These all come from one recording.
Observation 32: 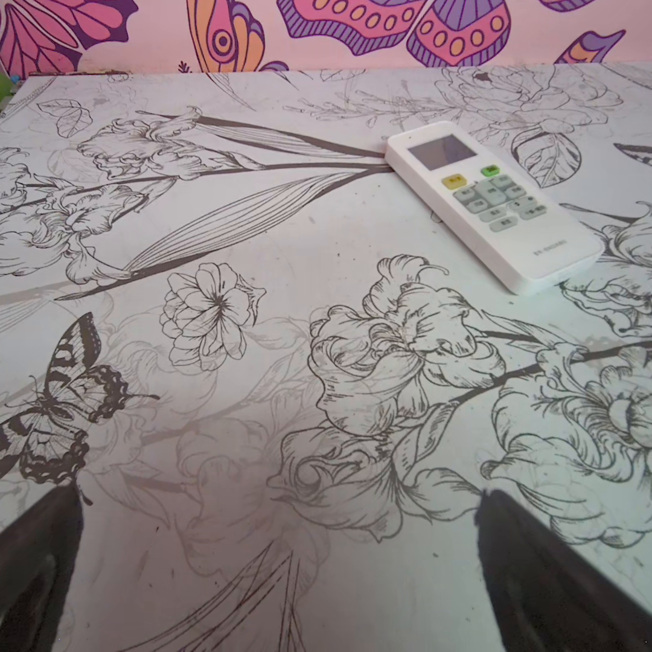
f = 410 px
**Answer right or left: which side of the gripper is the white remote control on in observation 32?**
Right

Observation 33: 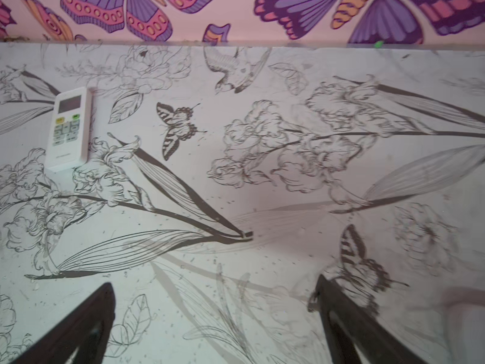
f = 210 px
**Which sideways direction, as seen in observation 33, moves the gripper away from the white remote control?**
Right

